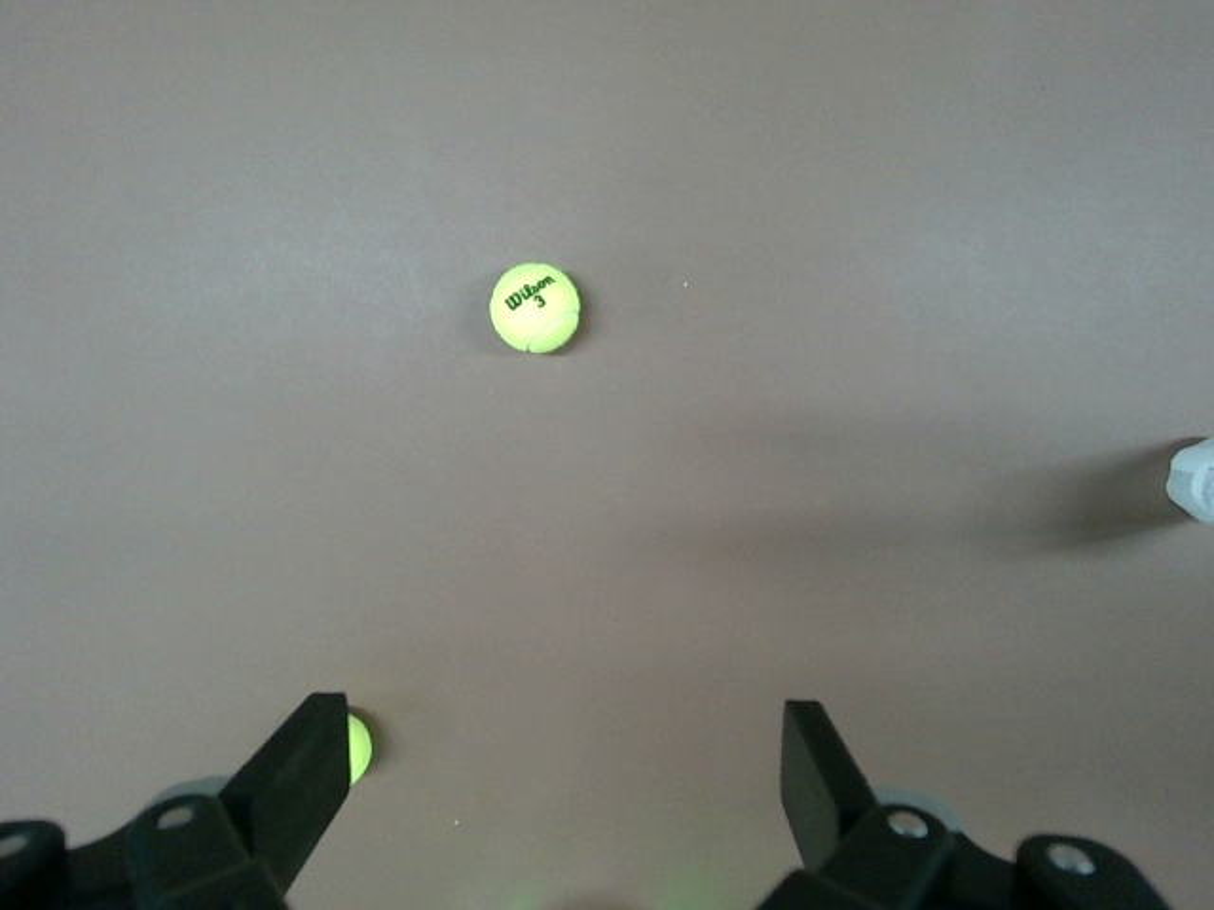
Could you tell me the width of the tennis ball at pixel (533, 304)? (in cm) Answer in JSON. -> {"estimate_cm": 6.7}
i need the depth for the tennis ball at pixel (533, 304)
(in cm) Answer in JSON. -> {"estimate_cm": 54.5}
